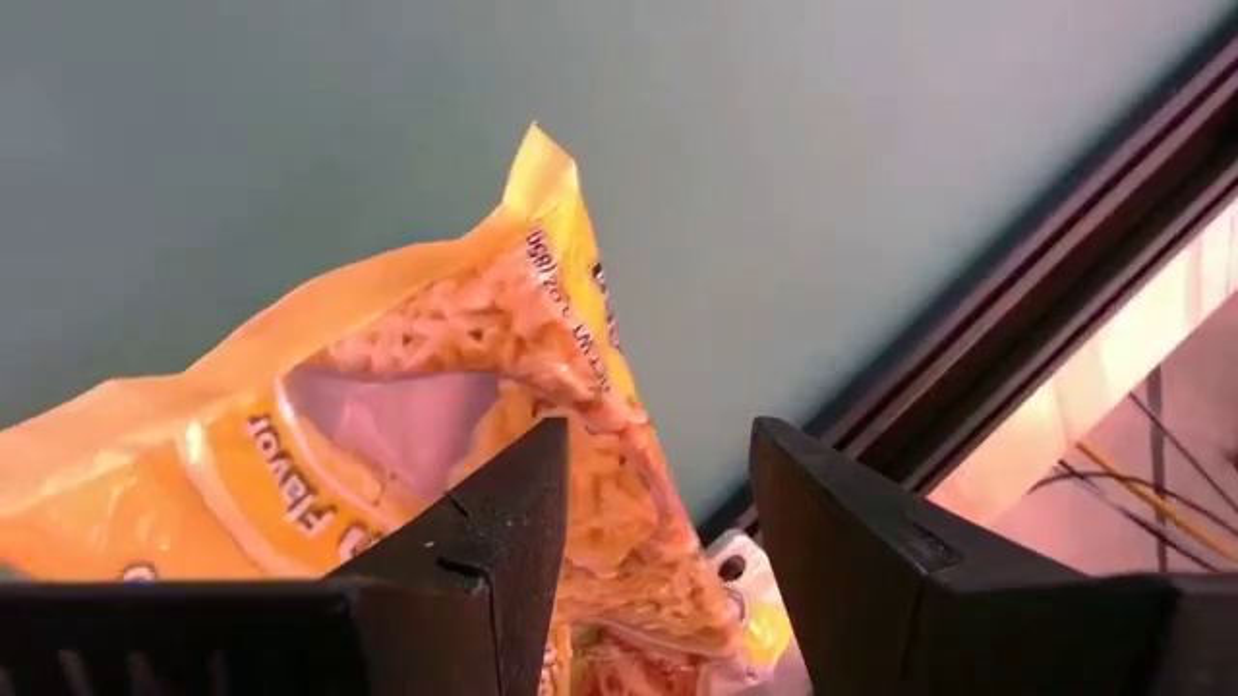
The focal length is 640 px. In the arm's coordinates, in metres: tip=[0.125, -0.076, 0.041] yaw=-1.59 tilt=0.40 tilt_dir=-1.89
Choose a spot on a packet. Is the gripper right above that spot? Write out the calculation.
Packet: pixel (387, 435)
Where the gripper would land: (656, 430)
Offset right in the picture ~ -0.046 m
Offset up in the picture ~ 0.006 m
Picture right, in the arm's axes = (cos(yaw), sin(yaw)) = (cos(-1.59), sin(-1.59)) = (-0.019, -1.000)
Picture up, in the arm's axes = (-sin(yaw), cos(yaw)) = (1.000, -0.019)
Move = offset right * picture right + offset up * picture up = -0.046 * (-0.019, -1.000) + 0.006 * (1.000, -0.019) = (0.007, 0.046) m
Target = tip + move = (0.125, -0.076) + (0.007, 0.046) = (0.132, -0.030) m
Distance to move = sqrt(0.007**2 + 0.046**2) = 0.047 m
Lined up (within 0.02 m)? 0.047 >= 0.02, so no
